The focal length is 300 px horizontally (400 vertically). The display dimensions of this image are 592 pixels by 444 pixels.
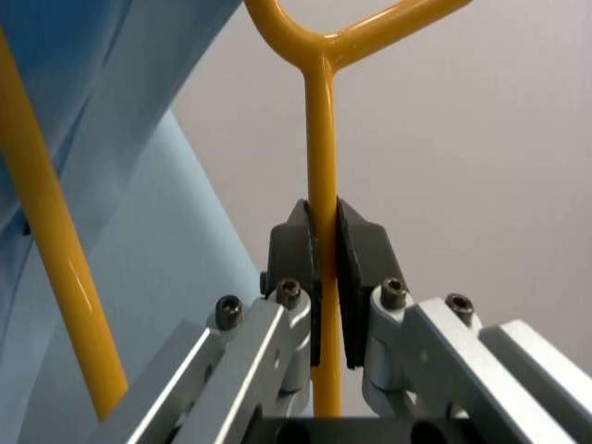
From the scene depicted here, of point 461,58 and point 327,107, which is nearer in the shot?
point 327,107

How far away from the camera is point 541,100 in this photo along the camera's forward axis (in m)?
0.638

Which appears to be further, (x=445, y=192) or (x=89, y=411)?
(x=445, y=192)

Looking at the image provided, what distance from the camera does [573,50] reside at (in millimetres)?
645

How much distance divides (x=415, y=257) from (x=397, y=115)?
0.727ft

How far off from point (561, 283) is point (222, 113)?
2.442 feet

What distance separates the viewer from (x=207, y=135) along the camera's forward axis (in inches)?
24.71

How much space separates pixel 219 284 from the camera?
474mm

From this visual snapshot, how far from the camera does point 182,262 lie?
471mm

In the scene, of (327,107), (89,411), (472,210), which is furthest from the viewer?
(472,210)

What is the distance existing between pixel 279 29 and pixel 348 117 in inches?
21.03

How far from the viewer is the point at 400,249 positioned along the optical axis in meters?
0.609

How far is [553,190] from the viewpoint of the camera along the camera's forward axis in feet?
2.070

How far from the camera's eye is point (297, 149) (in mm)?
631

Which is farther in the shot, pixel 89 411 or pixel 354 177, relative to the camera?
pixel 354 177

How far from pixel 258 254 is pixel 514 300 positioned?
20.45 inches

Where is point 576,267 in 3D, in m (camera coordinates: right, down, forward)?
(0.582, 0.068, 0.617)

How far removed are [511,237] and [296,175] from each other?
1.478ft

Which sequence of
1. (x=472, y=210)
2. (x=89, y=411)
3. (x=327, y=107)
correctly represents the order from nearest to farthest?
(x=327, y=107), (x=89, y=411), (x=472, y=210)

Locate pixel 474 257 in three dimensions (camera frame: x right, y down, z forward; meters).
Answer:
(0.367, 0.051, 0.608)

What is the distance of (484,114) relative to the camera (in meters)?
0.632

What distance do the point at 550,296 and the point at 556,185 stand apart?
0.176 meters

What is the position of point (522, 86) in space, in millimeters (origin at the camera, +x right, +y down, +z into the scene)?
(486, -219, 638)
